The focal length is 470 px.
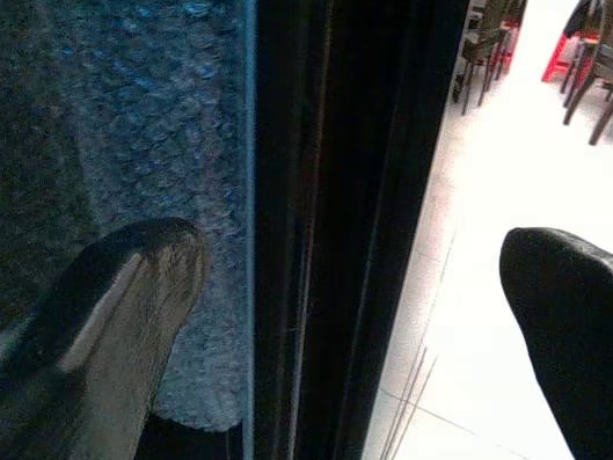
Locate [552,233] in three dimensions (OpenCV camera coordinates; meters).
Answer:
(0.048, 0.001, 0.090)

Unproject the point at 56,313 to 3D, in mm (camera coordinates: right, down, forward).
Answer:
(-33, 11, 63)

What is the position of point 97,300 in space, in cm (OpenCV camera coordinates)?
(-2.8, 0.9, 6.4)

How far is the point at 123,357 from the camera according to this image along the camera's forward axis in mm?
67

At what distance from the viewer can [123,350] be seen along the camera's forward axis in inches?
2.62

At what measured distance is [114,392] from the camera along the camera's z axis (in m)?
0.07

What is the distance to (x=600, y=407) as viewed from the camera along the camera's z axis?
0.07 metres

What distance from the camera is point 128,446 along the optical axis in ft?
0.24

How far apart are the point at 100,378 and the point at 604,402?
0.235ft

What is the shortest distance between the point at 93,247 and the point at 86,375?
24mm

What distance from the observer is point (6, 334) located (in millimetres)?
61

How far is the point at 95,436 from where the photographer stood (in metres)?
0.06

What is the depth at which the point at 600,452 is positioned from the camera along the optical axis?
68mm

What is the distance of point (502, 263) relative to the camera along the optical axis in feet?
0.34
